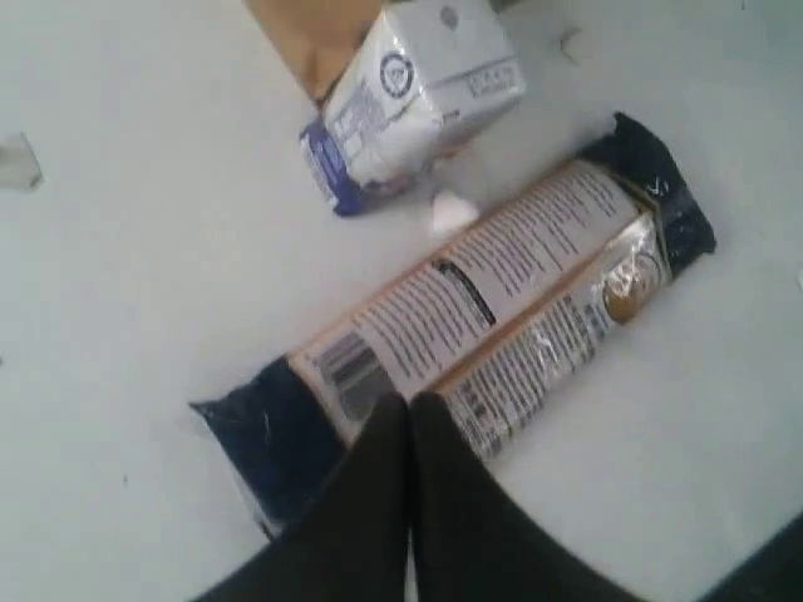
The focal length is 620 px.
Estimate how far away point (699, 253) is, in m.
0.340
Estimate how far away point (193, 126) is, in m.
0.273
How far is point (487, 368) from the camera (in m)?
0.263
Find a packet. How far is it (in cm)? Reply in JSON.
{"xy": [508, 307], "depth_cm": 27.4}
